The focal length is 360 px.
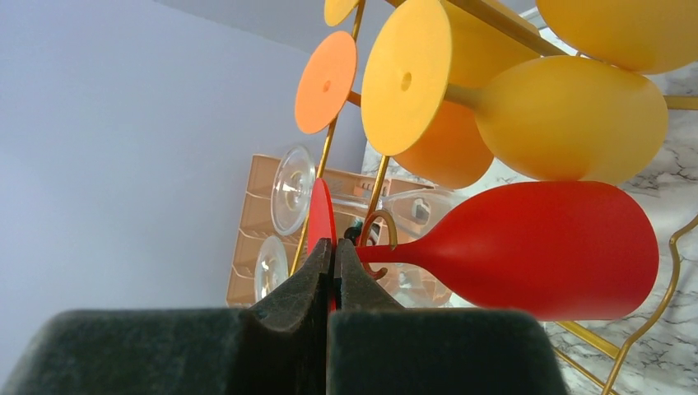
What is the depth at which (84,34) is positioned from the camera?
66.9 centimetres

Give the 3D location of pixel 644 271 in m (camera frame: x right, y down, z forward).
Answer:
(0.146, 0.035, 0.175)

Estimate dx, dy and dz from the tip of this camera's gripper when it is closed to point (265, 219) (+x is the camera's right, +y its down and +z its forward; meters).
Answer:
(-0.177, 0.023, 0.612)

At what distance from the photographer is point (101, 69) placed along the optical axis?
68.5 centimetres

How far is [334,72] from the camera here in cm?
25.0

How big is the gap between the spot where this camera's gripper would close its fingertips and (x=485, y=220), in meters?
0.08

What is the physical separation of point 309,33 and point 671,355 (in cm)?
75.8

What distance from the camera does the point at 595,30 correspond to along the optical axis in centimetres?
19.3

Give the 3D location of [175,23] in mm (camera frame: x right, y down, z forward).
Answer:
(-362, -364, 732)

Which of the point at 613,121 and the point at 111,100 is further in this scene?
the point at 111,100

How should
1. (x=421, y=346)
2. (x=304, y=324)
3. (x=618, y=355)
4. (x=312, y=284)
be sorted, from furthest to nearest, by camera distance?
(x=618, y=355), (x=312, y=284), (x=304, y=324), (x=421, y=346)

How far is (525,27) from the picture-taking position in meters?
0.26

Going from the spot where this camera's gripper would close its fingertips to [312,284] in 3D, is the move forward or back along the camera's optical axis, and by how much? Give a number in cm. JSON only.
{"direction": "back", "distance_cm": 5.4}

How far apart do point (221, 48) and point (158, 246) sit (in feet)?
1.46

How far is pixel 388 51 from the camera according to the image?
0.19 metres

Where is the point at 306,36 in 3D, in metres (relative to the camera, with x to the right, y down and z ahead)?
(-0.096, -0.354, 0.773)

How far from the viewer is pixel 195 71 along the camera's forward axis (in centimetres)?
75.5

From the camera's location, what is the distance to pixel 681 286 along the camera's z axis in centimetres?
32.6

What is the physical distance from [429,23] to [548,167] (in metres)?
0.11

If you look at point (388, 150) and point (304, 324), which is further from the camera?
point (388, 150)

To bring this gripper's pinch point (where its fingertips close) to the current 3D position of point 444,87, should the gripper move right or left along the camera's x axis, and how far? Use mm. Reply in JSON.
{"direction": "right", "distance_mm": 43}

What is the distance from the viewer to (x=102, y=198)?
2.306 ft

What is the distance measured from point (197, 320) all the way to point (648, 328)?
43.5 cm

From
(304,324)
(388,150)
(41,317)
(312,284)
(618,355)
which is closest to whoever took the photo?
(304,324)

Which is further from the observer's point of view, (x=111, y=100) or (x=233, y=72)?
(x=233, y=72)

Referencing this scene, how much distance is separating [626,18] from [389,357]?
0.772 feet

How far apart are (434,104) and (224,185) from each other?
0.72 m
